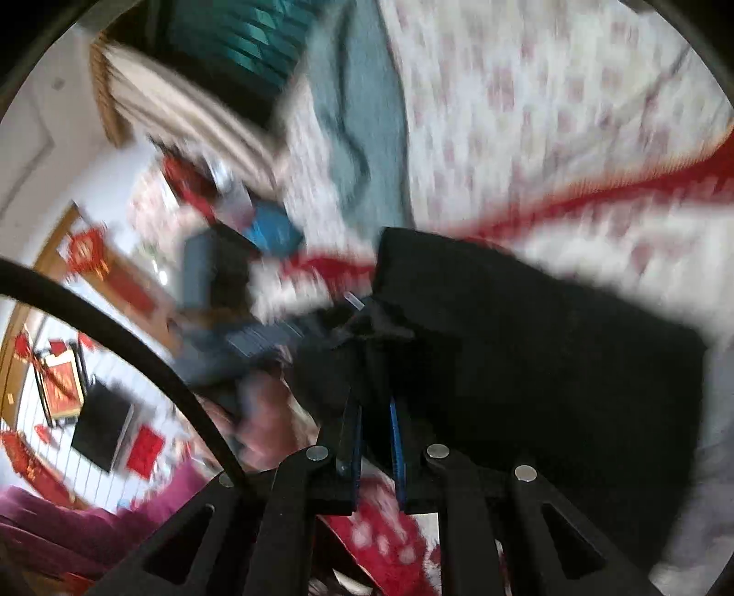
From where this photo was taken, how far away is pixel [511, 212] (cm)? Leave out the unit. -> 38.4
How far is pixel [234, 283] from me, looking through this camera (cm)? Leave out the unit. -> 18.7
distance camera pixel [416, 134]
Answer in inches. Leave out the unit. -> 17.8
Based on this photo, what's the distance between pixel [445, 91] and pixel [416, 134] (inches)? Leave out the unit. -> 4.5
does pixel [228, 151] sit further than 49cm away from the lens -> yep
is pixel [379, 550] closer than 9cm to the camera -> nope
